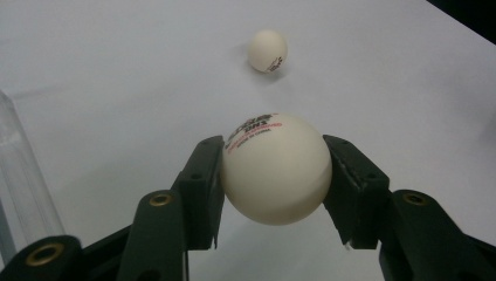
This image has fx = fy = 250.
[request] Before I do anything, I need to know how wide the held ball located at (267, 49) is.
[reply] 1.4 inches
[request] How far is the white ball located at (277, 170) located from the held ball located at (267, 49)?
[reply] 7.5 inches
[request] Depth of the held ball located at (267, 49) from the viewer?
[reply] 9.3 inches
